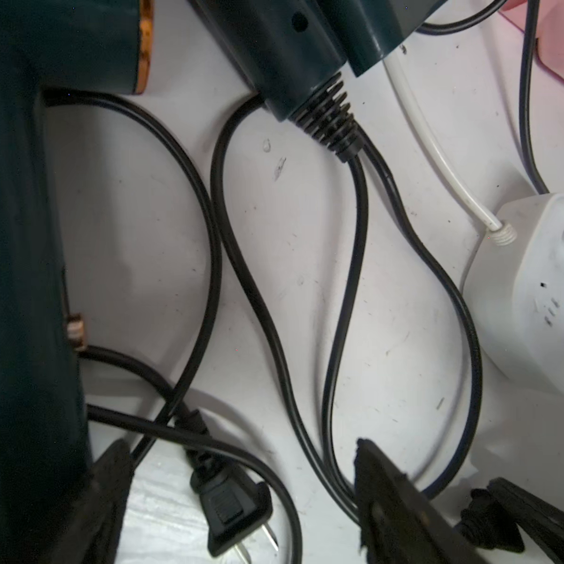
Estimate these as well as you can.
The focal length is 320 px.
Which way should you move, and how far in each direction, so you point directly at the plug at 237,502, in meters?

Left: 0.001 m, down: 0.036 m

Sideways adjustment for the white power strip at 540,330, in meters?

Right: 0.165 m

How far ahead along the tool axis is the plug at 237,502 from the TCP, in meters?

0.008 m

